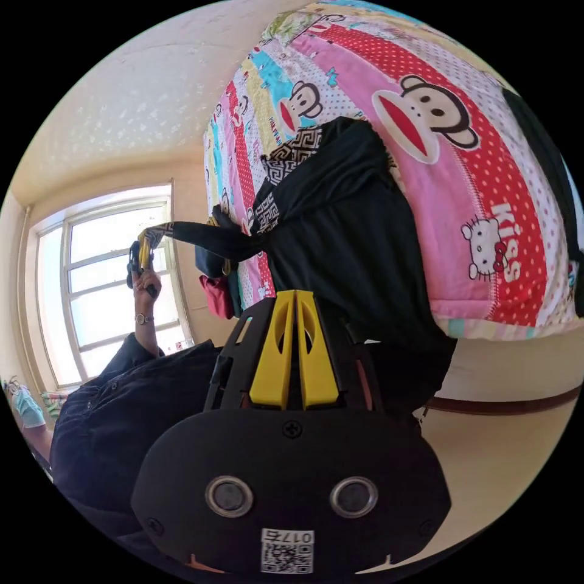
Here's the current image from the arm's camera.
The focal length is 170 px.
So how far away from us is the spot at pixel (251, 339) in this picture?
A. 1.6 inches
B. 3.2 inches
B
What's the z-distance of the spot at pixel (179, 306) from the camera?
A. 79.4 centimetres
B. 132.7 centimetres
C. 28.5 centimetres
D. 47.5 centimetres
B
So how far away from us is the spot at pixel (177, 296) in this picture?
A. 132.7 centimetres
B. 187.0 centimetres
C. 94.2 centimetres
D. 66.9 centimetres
A
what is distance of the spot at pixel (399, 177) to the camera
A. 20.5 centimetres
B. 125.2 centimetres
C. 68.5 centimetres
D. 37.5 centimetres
A
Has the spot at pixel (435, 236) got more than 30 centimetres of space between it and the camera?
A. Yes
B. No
B
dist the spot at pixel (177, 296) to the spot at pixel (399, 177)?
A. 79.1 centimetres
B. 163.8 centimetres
B
